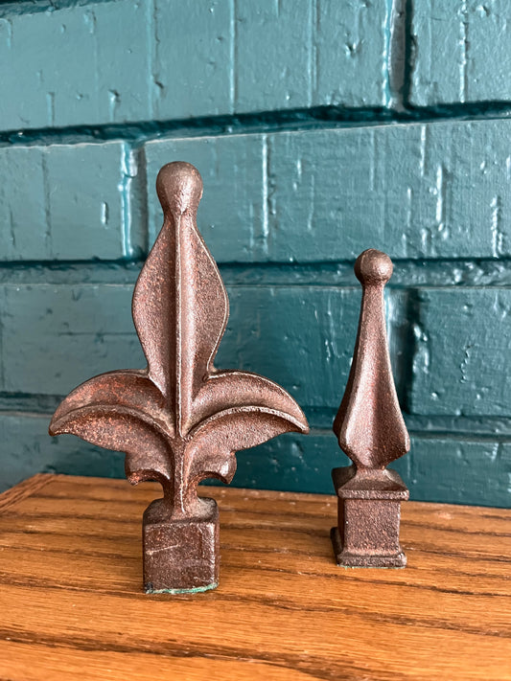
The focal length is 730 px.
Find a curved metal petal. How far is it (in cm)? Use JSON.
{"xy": [230, 441], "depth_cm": 27.5}
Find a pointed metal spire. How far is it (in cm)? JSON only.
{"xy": [369, 436], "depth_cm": 28.6}
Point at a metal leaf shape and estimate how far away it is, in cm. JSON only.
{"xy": [181, 303], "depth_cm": 26.5}
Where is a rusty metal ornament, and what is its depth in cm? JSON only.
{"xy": [179, 399], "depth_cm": 27.0}
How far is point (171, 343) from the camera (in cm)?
26.9
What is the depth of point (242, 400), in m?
0.274
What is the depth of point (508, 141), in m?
0.348
